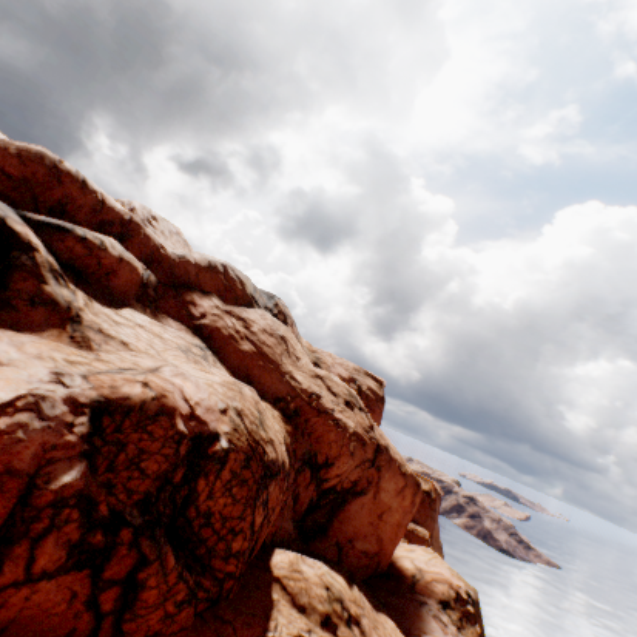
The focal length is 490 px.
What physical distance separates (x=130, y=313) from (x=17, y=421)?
12.0m

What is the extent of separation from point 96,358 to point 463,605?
1278 inches

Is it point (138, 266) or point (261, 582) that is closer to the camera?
point (261, 582)

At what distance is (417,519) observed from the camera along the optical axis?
56237 mm

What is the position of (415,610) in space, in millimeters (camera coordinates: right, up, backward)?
(6274, -19592, -34422)

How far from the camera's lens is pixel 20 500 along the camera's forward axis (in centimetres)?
1316

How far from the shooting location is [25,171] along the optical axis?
25098mm

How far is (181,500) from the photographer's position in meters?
17.2

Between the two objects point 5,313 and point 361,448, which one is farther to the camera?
point 361,448

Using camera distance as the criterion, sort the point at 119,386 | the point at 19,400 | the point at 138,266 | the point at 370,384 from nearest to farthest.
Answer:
the point at 19,400 < the point at 119,386 < the point at 138,266 < the point at 370,384

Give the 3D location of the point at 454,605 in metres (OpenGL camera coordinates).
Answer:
(9.35, -20.39, -36.76)

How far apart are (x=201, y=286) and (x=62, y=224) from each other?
1059cm

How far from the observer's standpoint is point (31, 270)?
790 inches

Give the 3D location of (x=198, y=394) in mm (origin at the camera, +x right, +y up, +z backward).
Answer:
(-4913, -3051, -19406)

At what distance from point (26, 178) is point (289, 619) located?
82.8 ft

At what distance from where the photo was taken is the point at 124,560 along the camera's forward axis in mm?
14625

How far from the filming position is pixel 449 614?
36.0 metres

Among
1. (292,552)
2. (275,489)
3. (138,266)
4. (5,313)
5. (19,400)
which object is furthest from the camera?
(138,266)

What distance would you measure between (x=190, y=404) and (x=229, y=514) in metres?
4.39

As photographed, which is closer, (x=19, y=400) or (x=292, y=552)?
(x=19, y=400)

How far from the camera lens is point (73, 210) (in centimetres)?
2631

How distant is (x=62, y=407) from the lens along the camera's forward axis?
1510cm

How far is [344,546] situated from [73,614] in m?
23.5
